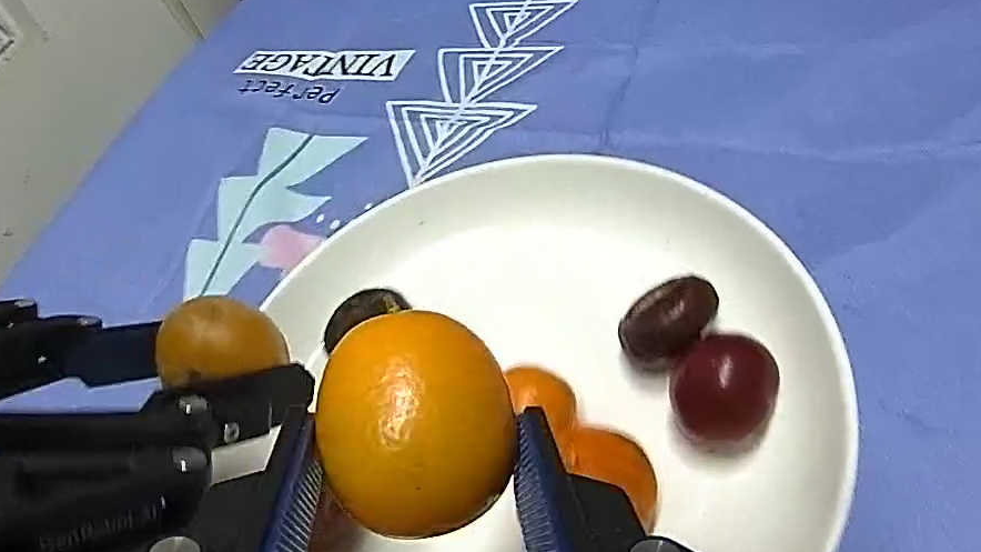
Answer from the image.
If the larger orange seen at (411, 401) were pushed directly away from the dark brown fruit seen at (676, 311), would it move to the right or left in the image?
left

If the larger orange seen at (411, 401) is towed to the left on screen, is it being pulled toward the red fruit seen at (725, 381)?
no

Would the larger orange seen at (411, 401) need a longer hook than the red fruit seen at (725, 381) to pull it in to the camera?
no

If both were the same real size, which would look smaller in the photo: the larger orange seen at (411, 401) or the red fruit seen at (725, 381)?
the red fruit

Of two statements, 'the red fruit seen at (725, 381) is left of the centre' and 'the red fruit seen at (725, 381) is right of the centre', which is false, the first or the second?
the first

